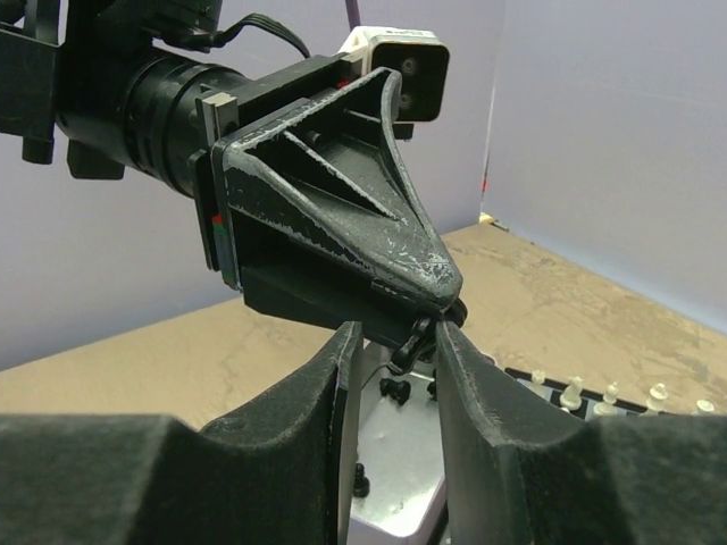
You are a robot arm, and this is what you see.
1. How far from the camera would you say the spot at pixel <234, 248> is?
[A] 30cm
[B] 18cm
B
2. the depth at the spot at pixel <662, 262>?
[A] 115cm
[B] 59cm
B
3. How long would a straight line from the spot at pixel <74, 118> to the spot at pixel <26, 360> be?
[A] 41cm
[B] 163cm
[C] 21cm
[D] 82cm
A
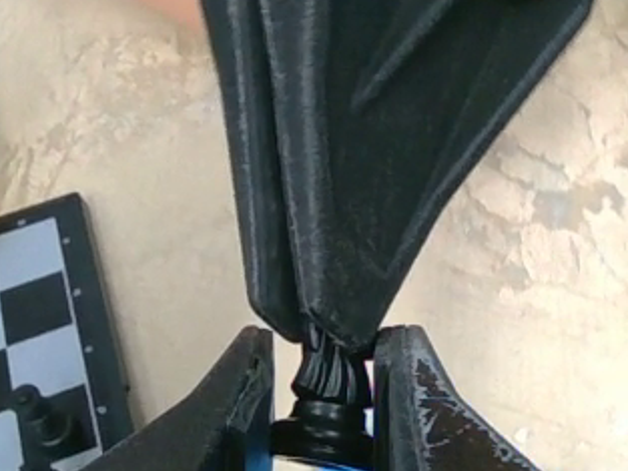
4. How far from the camera would you say the spot at pixel <580, 375> is?
[A] 24cm
[B] 39cm
[C] 15cm
[D] 9cm
B
5. the depth at the spot at pixel <384, 371>?
[A] 26cm
[B] 12cm
B
6. How long would a straight line from the spot at pixel <396, 163> to the spot at pixel <299, 39> be?
[A] 3cm
[B] 5cm
[C] 1cm
A
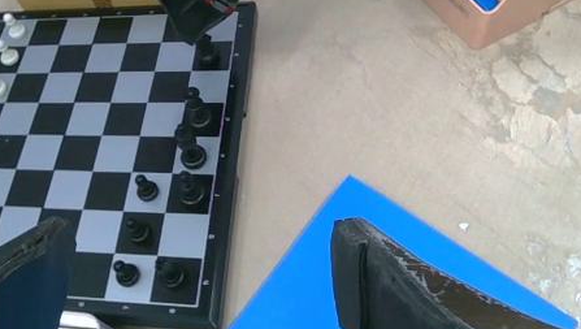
7. How far from the camera would you say the spot at pixel <504, 133> is?
[A] 23cm
[B] 13cm
[C] 7cm
[D] 42cm
D
8. the depth at the spot at pixel <563, 306>?
[A] 246cm
[B] 36cm
[C] 130cm
[D] 69cm
B
9. How long would a straight line from the spot at pixel <306, 121> to the spot at pixel <504, 133> be?
[A] 9cm
[B] 15cm
B
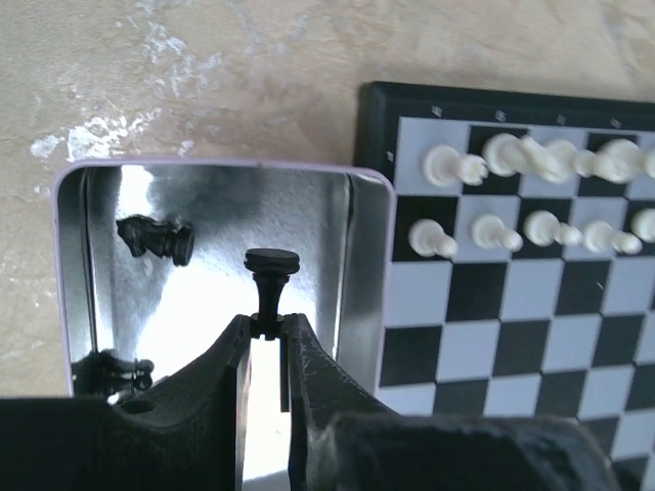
10. How far from the camera would you say the spot at pixel <645, 378> is?
[A] 16cm
[B] 27cm
B
11. the depth at the spot at pixel <593, 289>?
[A] 24cm
[B] 51cm
A
12. How long would a straight line from the spot at pixel <645, 378> to the spot at pixel <521, 295> be?
[A] 11cm
[B] 23cm
A
